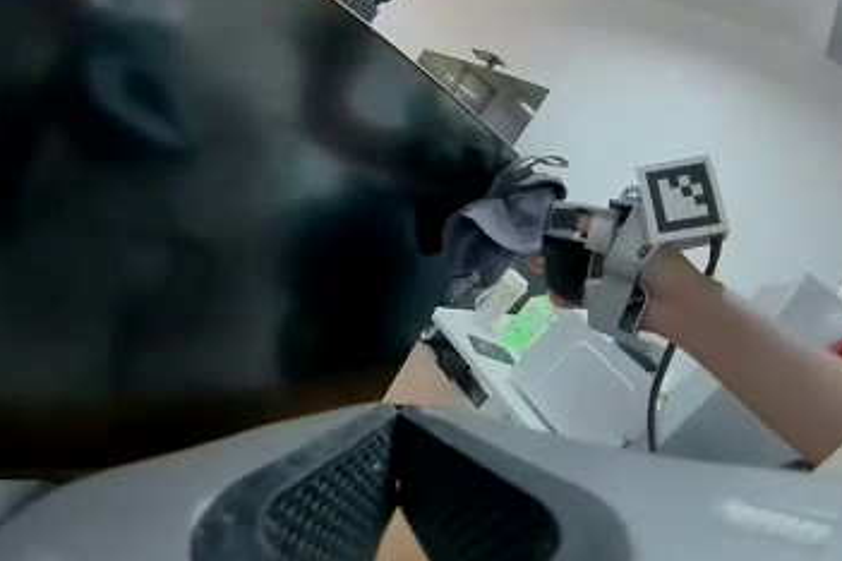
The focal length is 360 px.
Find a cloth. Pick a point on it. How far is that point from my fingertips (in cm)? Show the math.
Where the fingertips would meet: pixel (406, 397), depth: about 11.0 cm
Cloth: pixel (502, 226), depth: about 29.9 cm
Ahead = object depth - fingertip depth = 29.9 - 11.0 = 18.9 cm
Right of the fingertips: about 9.4 cm
Down from the fingertips: about -5.7 cm
Total distance = sqrt(ahead^2 + right^2 + down^2) = sqrt(18.9^2 + 9.4^2 + (-5.7)^2) = 21.9 cm
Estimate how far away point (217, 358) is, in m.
0.215
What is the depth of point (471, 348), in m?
0.909
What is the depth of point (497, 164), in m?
0.308
